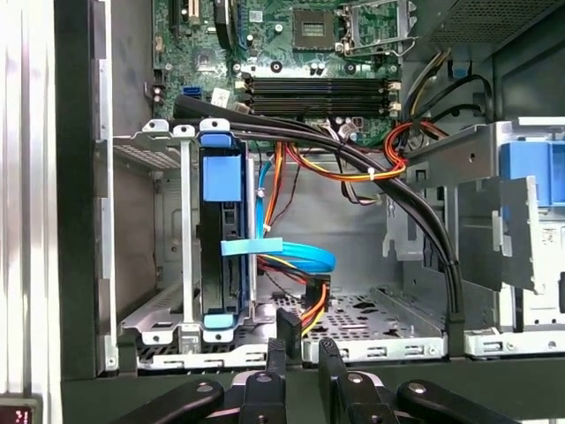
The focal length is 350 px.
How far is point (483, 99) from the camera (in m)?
0.368
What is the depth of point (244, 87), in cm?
33.2
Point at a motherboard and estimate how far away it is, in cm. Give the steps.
Pixel: (309, 61)
Opposite edges: (154, 73), (399, 73)
Apparent size = 399 - 154 = 245 px
Actual size ≈ 24.4 cm
Depth = focal length * actual size / apparent size = 350 * 24.4 / 245 = 34.9 cm
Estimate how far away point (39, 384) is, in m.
0.354
